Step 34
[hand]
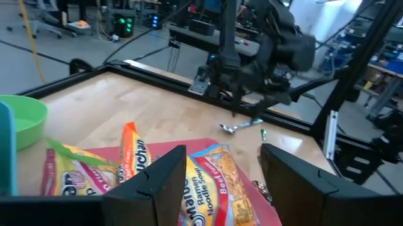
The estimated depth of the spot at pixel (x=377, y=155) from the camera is 25.4 in.
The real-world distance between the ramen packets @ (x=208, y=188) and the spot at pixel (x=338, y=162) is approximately 23.9 in.
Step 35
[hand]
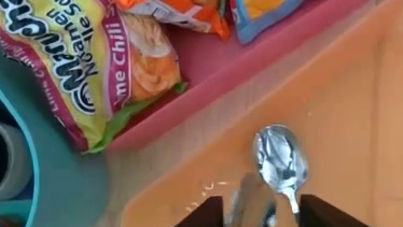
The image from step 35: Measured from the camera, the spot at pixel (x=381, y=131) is 9.4 in away.
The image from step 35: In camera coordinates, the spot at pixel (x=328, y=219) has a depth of 3.2 in.
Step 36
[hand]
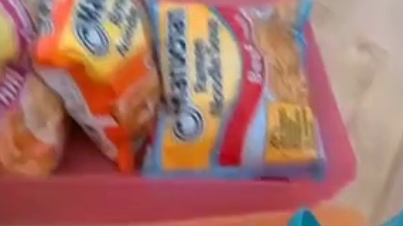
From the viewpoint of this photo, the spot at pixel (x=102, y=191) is 9.2 in away.
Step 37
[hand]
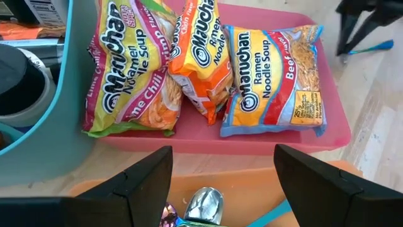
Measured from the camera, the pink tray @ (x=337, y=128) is 8.5 in away.
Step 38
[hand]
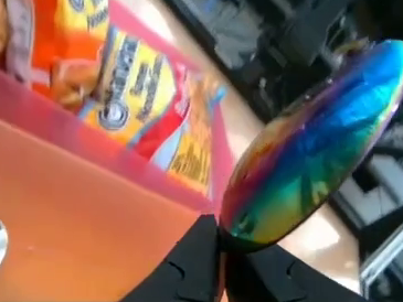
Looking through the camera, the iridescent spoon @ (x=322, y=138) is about 2.8 in away.
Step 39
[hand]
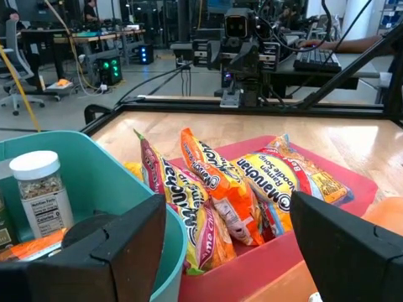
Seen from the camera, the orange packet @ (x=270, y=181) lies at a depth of 12.8 in.
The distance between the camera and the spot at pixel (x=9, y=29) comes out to 137.3 in.
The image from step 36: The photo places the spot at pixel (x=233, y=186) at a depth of 9.7 in.
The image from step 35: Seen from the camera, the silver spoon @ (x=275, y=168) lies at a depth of 9.2 in.
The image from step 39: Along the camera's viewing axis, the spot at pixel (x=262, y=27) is 24.0 in out.
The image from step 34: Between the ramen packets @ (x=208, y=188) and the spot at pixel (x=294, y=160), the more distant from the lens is the ramen packets @ (x=208, y=188).
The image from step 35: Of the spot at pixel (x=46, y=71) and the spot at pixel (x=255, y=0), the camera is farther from the spot at pixel (x=255, y=0).
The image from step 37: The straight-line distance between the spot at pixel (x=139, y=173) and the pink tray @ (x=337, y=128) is 8.6 in.
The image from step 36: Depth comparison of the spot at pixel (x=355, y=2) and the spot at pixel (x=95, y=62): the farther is the spot at pixel (x=355, y=2).
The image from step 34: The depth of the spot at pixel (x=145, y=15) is 216.9 in.
